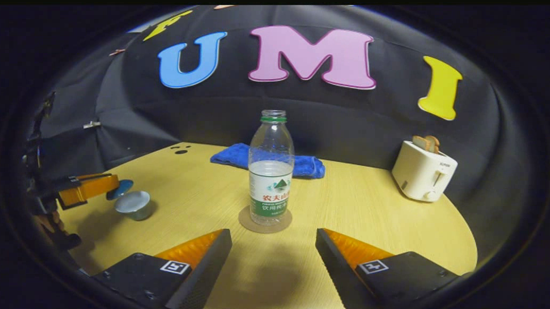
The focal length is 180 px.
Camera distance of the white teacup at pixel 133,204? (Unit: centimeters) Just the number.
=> 21.6
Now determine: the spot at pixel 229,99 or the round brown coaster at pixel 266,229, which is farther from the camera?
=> spot at pixel 229,99
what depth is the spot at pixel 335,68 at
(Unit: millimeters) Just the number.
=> 372
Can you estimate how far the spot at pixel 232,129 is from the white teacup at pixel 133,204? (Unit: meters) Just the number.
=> 0.430
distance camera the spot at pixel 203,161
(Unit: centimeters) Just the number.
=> 50.1
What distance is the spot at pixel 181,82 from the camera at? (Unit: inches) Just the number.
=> 19.1
